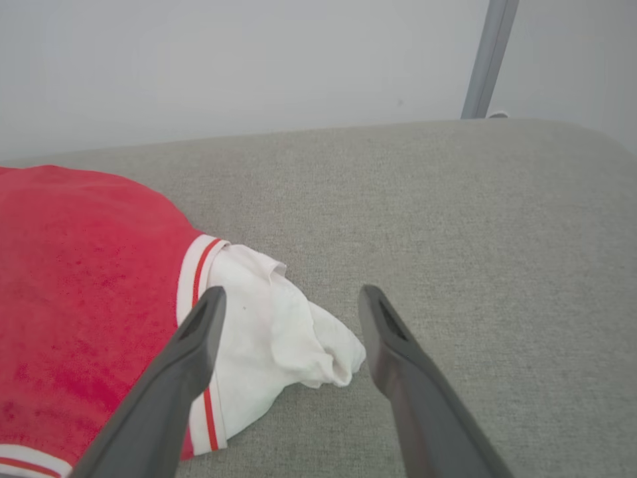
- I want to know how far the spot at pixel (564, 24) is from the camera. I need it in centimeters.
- Approx. 53cm.
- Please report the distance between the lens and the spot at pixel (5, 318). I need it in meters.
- Approx. 0.19m.
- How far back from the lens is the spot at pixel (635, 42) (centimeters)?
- Approx. 55cm.
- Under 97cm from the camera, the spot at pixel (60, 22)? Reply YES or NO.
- YES.
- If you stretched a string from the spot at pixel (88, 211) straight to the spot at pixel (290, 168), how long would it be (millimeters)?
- Approx. 191mm.
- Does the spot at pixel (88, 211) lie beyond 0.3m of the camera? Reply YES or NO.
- NO.
